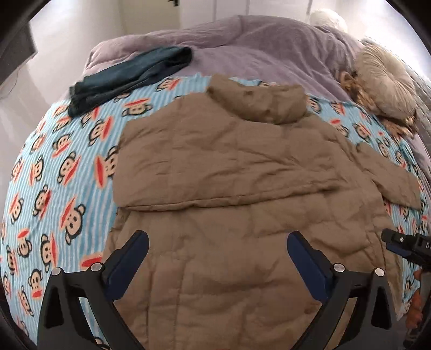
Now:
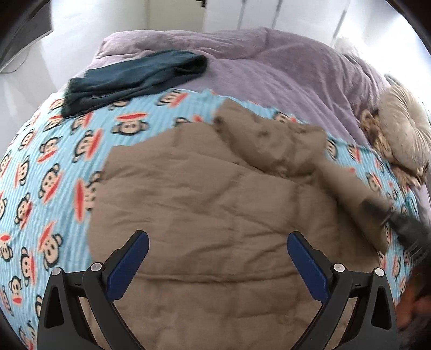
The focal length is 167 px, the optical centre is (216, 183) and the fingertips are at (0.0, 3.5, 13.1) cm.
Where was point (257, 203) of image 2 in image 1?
[253, 139]
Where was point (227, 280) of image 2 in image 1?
[241, 203]
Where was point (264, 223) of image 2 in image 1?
[262, 153]
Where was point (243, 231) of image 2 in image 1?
[245, 160]
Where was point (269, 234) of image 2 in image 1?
[268, 162]
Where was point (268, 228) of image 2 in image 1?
[266, 157]
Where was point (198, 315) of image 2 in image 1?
[221, 239]
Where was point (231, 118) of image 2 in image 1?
[220, 86]
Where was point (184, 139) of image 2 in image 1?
[185, 106]
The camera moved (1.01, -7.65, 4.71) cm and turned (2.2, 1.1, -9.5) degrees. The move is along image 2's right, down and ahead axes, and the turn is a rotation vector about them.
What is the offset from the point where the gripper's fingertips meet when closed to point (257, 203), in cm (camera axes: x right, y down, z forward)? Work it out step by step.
Match in image 1: (253, 139)
Lens distortion: small
Corrected for the turn = (253, 139) rotated by (-2.2, -1.1, 9.5) degrees = (255, 152)
Disparity in y = 152 - 203 = -51 px
Pixels from centre = 152 - 183 = -31 px
Depth = (focal length × move down - pixels from centre × move ahead) / disparity = (167 × (-7.65) - (-31) × 4.71) / (-51) = (-1277.55 - (-146.01)) / (-51) = -1131.54 / (-51) = 22.2 cm
Right of the camera ≈ 5.6 cm
Down from the camera ≈ 2.6 cm
From the fingertips = (right, down, depth) - fingertips = (5.6, 2.6, 22.2) - (0.0, 3.5, 13.1) = (5.6, -0.9, 9.1) cm
Between the fingers? no
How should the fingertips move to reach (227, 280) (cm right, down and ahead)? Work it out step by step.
Match in image 1: (241, 203)
Lens distortion: too large to triangulate
Estimated depth ≈ 17.4 cm
Right of the camera ≈ 1.3 cm
Down from the camera ≈ 11.5 cm
From the fingertips = (right, down, depth) - fingertips = (1.3, 11.5, 17.4) - (0.0, 3.5, 13.1) = (1.3, 8.0, 4.3) cm
Between the fingers? no
